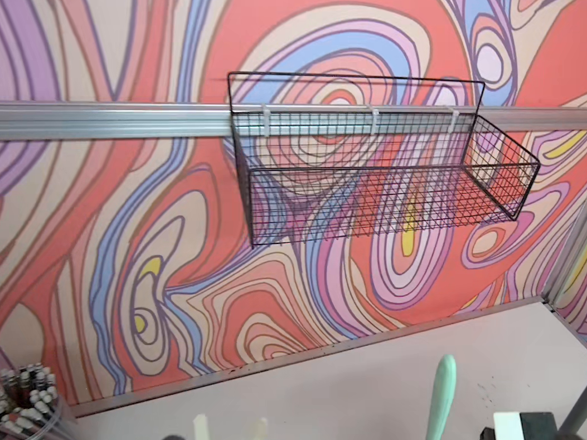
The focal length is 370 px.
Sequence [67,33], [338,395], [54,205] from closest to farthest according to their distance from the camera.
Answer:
[67,33], [54,205], [338,395]

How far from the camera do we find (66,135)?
49.7cm

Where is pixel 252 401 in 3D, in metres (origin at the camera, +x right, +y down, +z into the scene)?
(-0.066, 0.304, 0.672)

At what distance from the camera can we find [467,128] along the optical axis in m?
0.558

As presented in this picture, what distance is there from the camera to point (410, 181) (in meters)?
0.636

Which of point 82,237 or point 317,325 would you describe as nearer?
point 82,237

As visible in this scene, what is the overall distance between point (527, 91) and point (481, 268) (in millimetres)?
372

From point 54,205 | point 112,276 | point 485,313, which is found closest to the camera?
point 54,205

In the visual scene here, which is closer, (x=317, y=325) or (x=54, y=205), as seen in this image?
(x=54, y=205)

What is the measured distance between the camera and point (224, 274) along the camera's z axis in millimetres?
654

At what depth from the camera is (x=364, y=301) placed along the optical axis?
0.758 m

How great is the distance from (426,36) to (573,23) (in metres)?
0.269

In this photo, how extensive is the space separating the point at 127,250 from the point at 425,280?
55.2cm

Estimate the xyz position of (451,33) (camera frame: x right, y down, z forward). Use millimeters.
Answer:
(235, -257, 534)

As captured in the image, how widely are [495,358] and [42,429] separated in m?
0.756

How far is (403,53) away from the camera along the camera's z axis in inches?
21.09

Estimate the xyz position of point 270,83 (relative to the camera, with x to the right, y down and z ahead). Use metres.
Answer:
(-0.024, -0.167, 0.522)

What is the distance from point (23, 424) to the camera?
0.473 m

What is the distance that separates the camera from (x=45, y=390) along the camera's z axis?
498mm

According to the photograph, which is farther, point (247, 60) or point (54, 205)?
point (54, 205)

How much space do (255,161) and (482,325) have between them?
0.625 meters

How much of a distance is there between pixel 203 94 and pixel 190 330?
0.379m

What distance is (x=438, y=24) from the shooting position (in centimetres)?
52.5
